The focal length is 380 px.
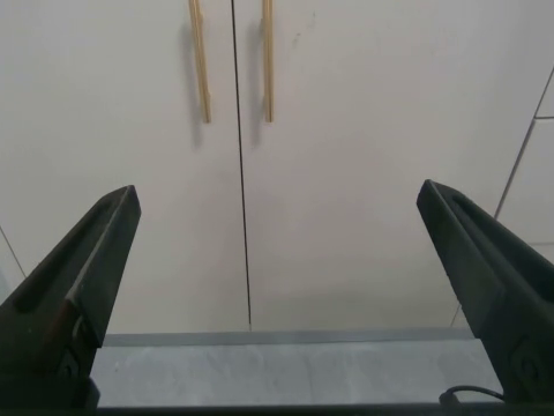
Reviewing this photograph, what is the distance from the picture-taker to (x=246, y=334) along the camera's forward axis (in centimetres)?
79.1

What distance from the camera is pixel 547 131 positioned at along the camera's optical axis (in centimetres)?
54.0

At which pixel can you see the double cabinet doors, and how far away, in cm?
(242,139), 51.9 cm

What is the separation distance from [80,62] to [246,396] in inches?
25.69

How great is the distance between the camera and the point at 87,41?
17.14 inches

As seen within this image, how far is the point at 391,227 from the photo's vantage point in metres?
0.619

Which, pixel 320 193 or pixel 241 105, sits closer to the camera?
pixel 241 105

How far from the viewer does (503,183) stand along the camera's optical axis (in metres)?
0.585

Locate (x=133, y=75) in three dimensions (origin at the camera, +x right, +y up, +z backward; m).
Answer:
(-0.180, 0.165, -0.462)

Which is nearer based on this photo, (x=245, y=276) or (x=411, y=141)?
(x=411, y=141)

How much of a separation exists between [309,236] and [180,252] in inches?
8.53

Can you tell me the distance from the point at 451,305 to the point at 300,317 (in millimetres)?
288

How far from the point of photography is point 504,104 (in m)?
0.515

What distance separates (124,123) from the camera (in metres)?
0.495

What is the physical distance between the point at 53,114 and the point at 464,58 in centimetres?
53.1

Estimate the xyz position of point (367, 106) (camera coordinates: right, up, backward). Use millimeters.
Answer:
(118, 133, -505)

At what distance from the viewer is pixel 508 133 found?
0.539m

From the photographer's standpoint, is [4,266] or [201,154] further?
[4,266]
